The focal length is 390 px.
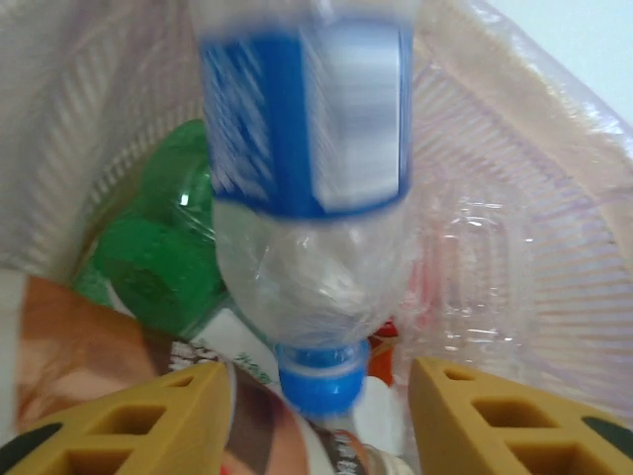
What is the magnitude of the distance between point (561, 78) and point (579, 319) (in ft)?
0.362

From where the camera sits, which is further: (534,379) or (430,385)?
(534,379)

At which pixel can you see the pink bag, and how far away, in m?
(564,317), 0.182 m

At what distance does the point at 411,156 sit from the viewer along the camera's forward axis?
0.199 metres

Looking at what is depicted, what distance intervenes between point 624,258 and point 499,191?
59mm

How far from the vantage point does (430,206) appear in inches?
8.21

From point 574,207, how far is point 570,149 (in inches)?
1.19

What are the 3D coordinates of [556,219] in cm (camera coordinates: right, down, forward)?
(11.4, -0.7, 17.8)

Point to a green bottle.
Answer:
(159,257)

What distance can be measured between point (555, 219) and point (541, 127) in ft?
0.157

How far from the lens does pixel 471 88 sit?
0.514 ft

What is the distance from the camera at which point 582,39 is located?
0.312 meters

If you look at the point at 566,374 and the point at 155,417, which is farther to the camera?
the point at 566,374

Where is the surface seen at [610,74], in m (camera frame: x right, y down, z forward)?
(0.259, -0.139, 0.331)

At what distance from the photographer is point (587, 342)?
175 millimetres

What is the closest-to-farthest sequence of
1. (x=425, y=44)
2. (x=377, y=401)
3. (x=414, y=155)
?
(x=425, y=44), (x=377, y=401), (x=414, y=155)

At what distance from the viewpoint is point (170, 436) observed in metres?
0.061

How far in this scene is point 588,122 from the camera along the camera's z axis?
147 mm

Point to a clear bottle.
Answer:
(475,257)

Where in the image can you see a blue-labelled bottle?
[308, 148]

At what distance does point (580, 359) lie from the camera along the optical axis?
0.574 ft
